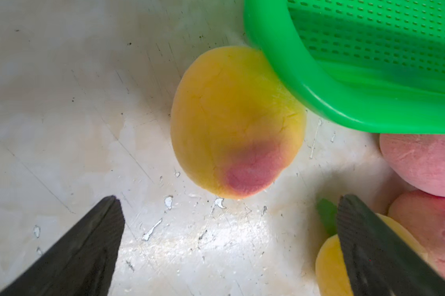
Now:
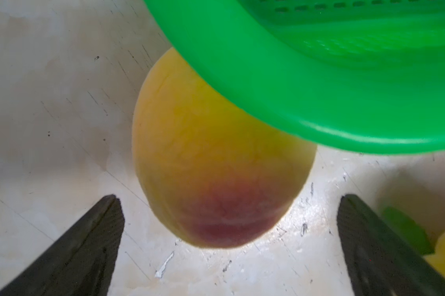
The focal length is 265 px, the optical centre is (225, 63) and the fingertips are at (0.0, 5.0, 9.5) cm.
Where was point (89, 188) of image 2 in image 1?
[100, 153]
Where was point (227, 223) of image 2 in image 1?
[250, 172]
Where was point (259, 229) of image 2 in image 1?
[261, 186]
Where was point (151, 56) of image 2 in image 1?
[174, 53]
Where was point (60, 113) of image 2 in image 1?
[87, 83]
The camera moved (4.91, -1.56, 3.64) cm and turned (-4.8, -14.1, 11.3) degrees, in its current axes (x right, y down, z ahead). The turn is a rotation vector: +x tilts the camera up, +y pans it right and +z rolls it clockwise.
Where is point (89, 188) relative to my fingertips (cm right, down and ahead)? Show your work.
Same point in image 1: (100, 153)
Lens distortion: small
With the camera's turn undone = (100, 153) rotated by (4.8, 14.1, -11.3) degrees = (190, 138)
Disparity in x = 190 - 89 = 101 px
Pixels from centre = 190 - 225 = -35 px
Depth = (focal length · move right - pixels from centre · move ahead) / disparity = (265 · 4.91 - (-35) · 3.64) / 101 = (1301.15 - (-127.4)) / 101 = 1428.55 / 101 = 14.1 cm
Right of the camera ≈ -7.2 cm
Down from the camera ≈ 6.3 cm
Offset = (right, down, depth) - fingertips = (-7.2, 6.3, 14.1) - (0.0, 5.0, 9.5) = (-7.2, 1.3, 4.6) cm
Between the fingers? no
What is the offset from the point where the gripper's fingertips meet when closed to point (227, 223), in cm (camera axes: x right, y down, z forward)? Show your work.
Same point in image 1: (250, 172)
Lens distortion: small
With the camera's turn undone = (250, 172) rotated by (4.8, 14.1, -11.3) degrees = (337, 139)
Disparity in x = 337 - 227 = 110 px
Pixels from centre = 337 - 225 = 112 px
Depth = (focal length · move right - pixels from centre · move ahead) / disparity = (265 · 4.91 - 112 · 3.64) / 110 = (1301.15 - 407.68) / 110 = 893.47 / 110 = 8.1 cm
Right of the camera ≈ 0.0 cm
Down from the camera ≈ 4.6 cm
Offset = (right, down, depth) - fingertips = (0.0, 4.6, 8.1) - (0.0, 5.0, 9.5) = (0.0, -0.4, -1.4) cm
Between the fingers? maybe
